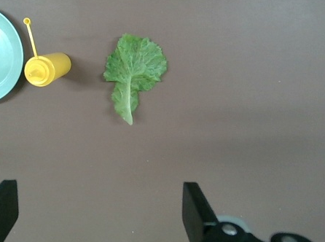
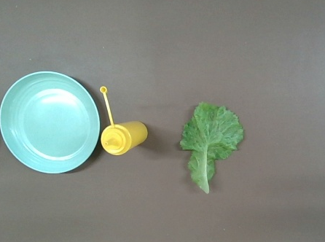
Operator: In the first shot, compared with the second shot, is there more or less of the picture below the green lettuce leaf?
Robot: more
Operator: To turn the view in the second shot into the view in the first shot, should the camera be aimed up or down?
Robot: down
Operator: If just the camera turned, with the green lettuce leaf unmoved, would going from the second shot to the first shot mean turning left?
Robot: no
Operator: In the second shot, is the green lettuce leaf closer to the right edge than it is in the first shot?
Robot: yes
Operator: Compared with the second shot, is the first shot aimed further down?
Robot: yes
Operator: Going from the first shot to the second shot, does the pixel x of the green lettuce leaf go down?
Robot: no
